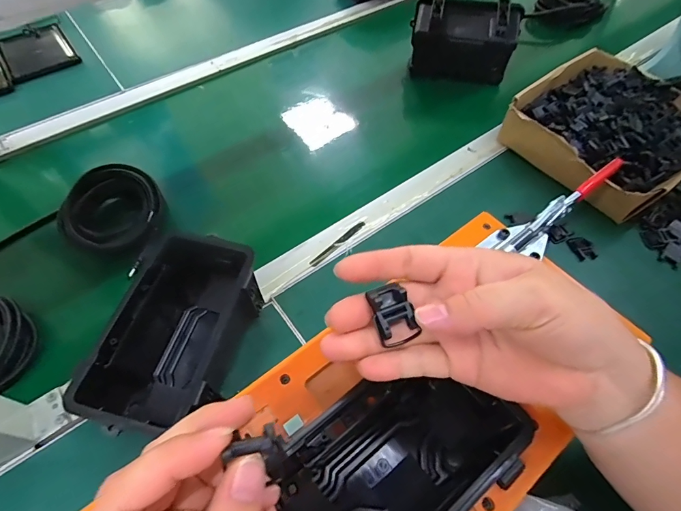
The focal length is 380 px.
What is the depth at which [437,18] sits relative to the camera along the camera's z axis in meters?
0.58

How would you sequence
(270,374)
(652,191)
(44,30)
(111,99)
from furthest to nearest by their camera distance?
1. (44,30)
2. (111,99)
3. (652,191)
4. (270,374)

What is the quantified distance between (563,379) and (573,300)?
0.04m

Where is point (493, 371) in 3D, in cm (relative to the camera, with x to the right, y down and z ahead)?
(8.1, 6.2, 20.6)

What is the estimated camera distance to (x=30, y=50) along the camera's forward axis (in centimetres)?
71.1

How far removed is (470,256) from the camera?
0.21 metres

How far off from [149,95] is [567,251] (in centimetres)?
67.9

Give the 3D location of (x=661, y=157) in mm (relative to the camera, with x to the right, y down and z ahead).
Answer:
(377, -115, 452)

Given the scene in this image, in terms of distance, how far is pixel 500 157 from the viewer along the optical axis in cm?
55.4

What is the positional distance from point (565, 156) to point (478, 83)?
24.7 cm

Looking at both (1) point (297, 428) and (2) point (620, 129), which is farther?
(2) point (620, 129)

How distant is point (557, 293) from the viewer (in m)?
0.18

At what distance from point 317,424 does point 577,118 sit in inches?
19.25

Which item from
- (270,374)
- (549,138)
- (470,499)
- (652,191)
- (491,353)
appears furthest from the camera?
(549,138)

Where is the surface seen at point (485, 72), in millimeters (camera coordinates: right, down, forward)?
(239, -303, 630)

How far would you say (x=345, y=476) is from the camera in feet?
1.03

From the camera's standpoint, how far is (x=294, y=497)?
30.7 cm

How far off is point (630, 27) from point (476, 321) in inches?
53.69

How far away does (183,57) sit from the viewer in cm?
80.1

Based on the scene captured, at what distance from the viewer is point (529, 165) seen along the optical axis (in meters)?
0.55

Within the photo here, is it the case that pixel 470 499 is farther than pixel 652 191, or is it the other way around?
pixel 652 191

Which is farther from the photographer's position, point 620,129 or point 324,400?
point 620,129

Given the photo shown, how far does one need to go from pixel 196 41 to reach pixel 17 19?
0.75 m
